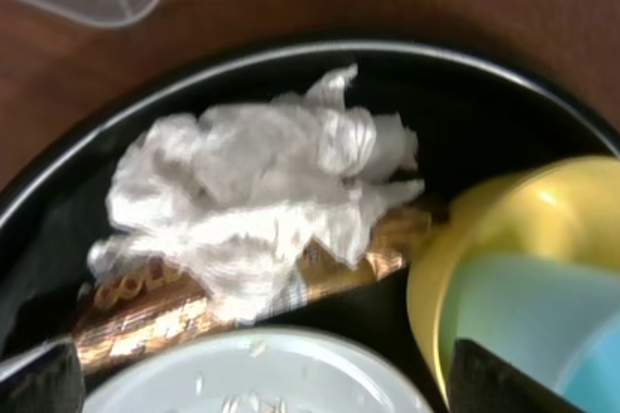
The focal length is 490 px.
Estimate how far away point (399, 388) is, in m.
0.209
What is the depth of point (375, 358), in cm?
20.3
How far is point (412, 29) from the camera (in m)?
0.207
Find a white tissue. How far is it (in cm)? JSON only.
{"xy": [240, 186], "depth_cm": 16.2}
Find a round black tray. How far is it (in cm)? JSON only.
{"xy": [499, 124], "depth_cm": 21.4}
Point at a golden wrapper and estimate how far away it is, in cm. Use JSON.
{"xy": [146, 309], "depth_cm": 17.7}
